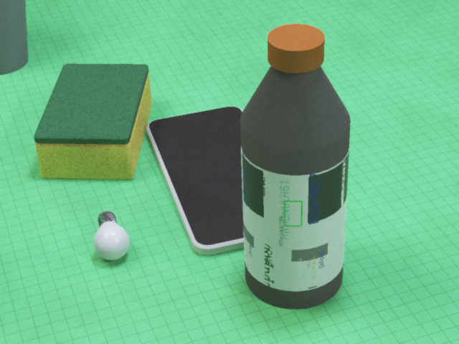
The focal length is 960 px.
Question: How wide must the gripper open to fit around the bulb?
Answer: 21 millimeters

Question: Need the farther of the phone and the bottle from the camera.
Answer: The phone

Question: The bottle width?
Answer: 59 millimeters

